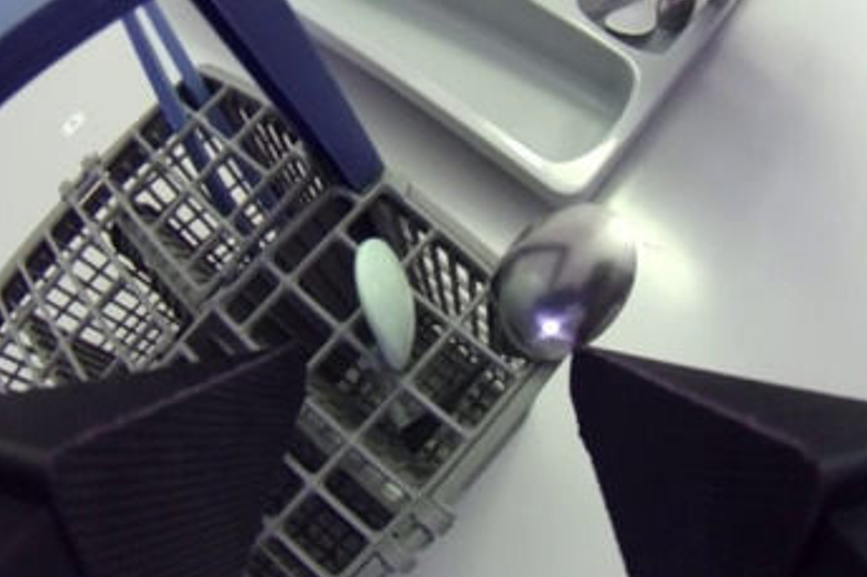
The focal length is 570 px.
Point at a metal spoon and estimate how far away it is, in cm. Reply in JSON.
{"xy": [565, 278], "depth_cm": 10.7}
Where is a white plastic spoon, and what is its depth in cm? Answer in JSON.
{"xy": [381, 303], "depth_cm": 10.2}
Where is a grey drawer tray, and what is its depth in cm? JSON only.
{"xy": [487, 51], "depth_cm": 32.0}
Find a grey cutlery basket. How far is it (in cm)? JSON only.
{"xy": [109, 253], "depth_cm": 14.4}
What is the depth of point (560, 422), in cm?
22.4
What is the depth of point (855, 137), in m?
0.27
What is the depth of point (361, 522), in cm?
10.8
